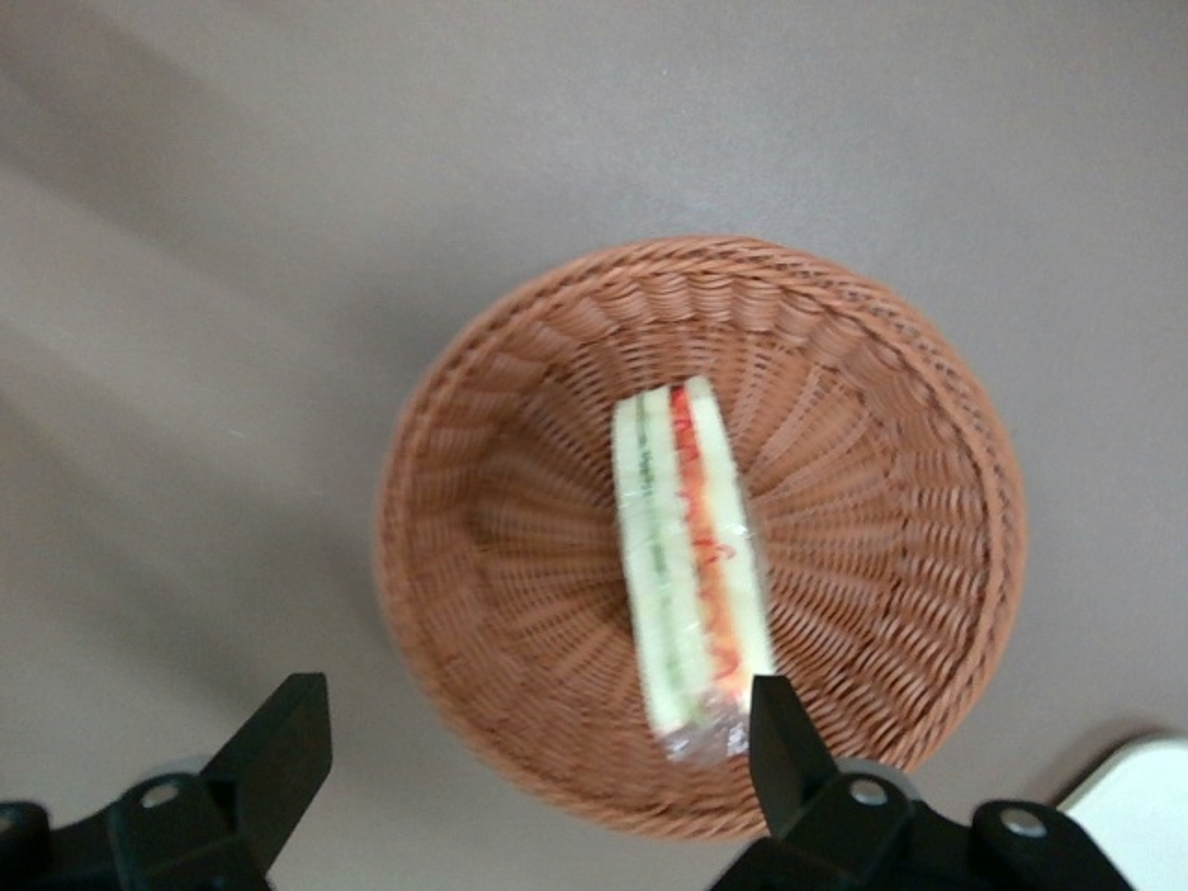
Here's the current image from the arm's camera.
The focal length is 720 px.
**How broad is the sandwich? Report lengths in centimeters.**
5.1 cm

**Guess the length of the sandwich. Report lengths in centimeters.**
15.8 cm

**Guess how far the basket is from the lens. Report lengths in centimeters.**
34.7 cm

